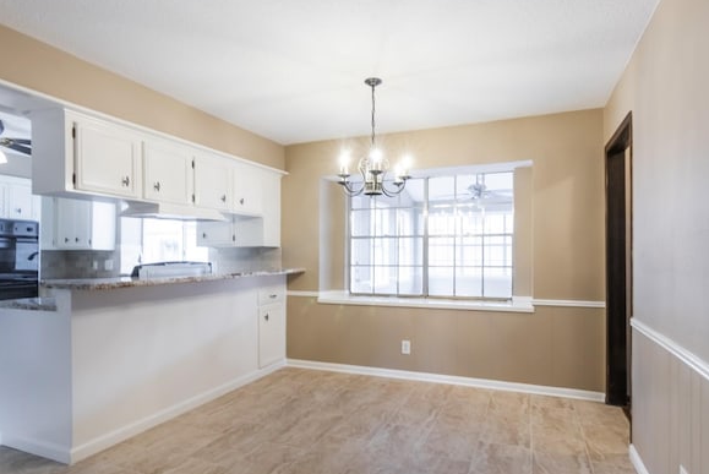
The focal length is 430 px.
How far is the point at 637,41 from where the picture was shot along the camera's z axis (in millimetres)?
2551

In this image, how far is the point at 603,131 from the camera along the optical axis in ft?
12.3

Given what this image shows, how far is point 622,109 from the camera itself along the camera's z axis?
9.88 feet

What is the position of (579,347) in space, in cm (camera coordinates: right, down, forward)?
(201, 98, 382)

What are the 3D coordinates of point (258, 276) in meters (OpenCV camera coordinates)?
(-1.01, 0.41, 4.50)

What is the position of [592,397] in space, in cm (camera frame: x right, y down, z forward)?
(208, 140, 375)

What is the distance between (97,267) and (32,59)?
12.4ft

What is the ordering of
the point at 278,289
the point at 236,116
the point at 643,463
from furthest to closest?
1. the point at 278,289
2. the point at 236,116
3. the point at 643,463

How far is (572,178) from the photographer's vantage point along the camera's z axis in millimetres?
3841

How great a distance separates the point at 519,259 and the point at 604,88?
1686 millimetres

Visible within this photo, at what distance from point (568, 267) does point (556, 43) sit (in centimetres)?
203

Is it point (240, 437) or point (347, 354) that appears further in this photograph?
point (347, 354)

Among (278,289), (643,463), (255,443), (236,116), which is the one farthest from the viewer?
(278,289)

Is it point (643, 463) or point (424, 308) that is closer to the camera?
point (643, 463)

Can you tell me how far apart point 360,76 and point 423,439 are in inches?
103

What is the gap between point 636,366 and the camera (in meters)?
2.61

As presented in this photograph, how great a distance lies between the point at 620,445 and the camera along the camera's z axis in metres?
2.89

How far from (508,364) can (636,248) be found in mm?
1865

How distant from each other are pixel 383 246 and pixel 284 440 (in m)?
2.55

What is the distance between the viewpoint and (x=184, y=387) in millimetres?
3544

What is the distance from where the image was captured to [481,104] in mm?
3704

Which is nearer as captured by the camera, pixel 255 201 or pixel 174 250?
pixel 255 201

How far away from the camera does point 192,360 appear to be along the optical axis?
12.0 feet
